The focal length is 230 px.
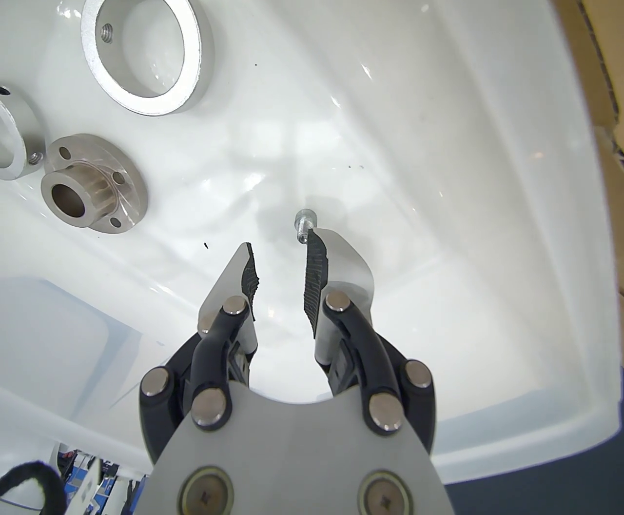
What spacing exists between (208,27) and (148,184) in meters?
0.083

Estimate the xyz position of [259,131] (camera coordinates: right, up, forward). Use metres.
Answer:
(-0.019, 0.057, 0.110)

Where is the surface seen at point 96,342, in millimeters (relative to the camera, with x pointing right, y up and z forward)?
(-237, -108, 267)

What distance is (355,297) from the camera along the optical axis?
0.095 metres

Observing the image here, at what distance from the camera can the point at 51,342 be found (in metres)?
0.248

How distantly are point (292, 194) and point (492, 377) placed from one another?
271mm

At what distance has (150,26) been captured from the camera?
0.089 meters

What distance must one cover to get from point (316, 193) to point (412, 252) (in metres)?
0.071

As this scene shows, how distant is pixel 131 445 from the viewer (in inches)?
4.77

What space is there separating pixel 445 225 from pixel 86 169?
190 millimetres

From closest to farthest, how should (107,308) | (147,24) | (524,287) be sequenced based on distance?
(147,24), (524,287), (107,308)

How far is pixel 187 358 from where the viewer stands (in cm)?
7.5

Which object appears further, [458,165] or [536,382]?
[536,382]

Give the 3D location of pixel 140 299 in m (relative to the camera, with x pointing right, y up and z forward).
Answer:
(-0.130, -0.040, 0.190)

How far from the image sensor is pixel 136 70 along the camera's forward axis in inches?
3.88

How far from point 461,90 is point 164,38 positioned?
126 millimetres

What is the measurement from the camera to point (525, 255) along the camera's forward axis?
135 millimetres

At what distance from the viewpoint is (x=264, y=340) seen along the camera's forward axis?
211mm

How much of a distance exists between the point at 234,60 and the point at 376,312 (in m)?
0.174

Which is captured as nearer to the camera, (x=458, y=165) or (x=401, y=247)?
(x=458, y=165)

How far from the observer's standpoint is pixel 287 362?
231 millimetres

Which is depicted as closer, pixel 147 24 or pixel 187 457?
pixel 187 457

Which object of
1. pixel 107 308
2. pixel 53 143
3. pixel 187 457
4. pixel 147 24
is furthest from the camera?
pixel 107 308
